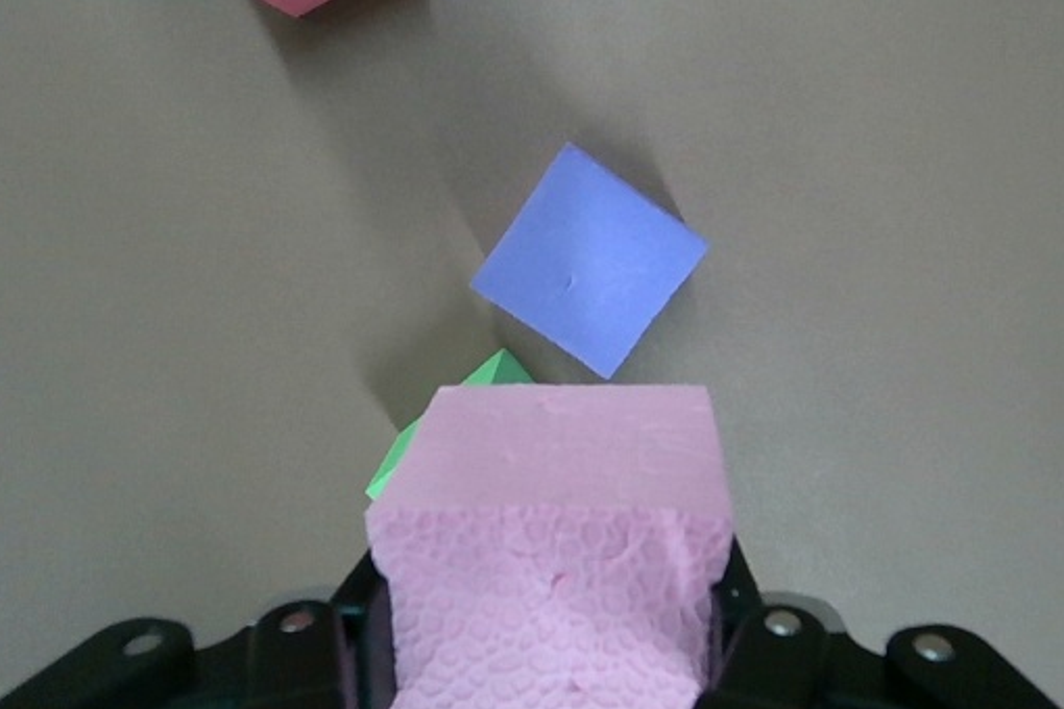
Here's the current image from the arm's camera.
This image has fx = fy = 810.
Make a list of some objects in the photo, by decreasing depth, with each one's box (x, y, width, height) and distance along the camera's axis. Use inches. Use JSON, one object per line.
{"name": "green block", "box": [365, 350, 169, 150], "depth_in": 12.6}
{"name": "blue cube", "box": [471, 144, 236, 233], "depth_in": 10.9}

